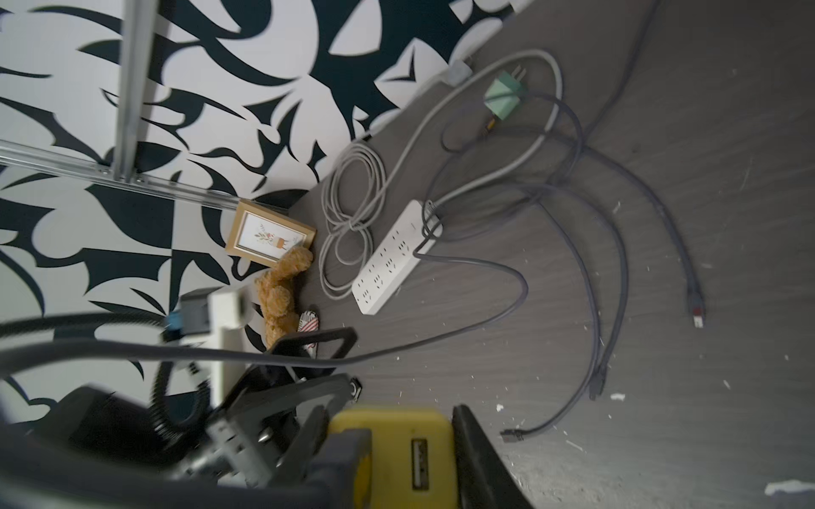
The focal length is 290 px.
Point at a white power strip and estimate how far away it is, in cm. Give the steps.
Location: (389, 266)
Opposite edges: (360, 308), (422, 220)
Size in pixels = sqrt((422 - 360)**2 + (308 - 220)**2) = 108 px
Actual size ~ 20.8 cm
Distance from the camera = focal length * actual size / size in pixels = 290 * 20.8 / 108 = 55.9 cm
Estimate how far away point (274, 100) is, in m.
0.548
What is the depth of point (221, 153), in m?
0.661
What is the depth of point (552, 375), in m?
0.346
